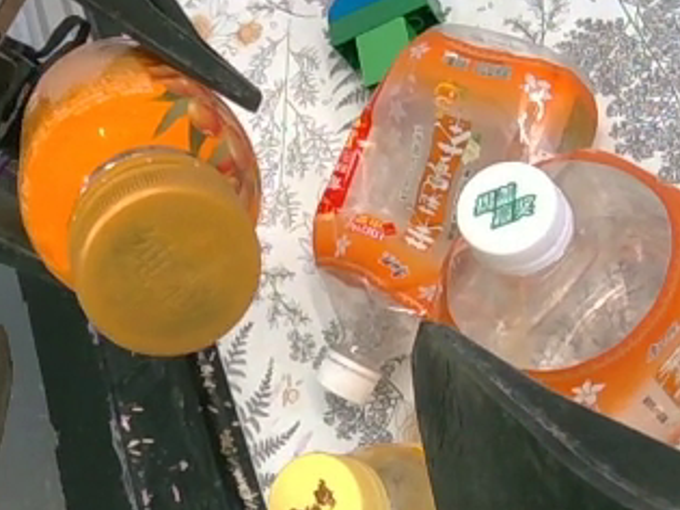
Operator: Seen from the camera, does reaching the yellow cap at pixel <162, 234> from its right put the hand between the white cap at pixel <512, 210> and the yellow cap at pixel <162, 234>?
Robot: yes
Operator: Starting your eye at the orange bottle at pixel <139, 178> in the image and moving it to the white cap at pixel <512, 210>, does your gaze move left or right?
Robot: right
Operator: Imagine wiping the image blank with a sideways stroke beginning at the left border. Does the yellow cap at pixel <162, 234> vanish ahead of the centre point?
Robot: yes
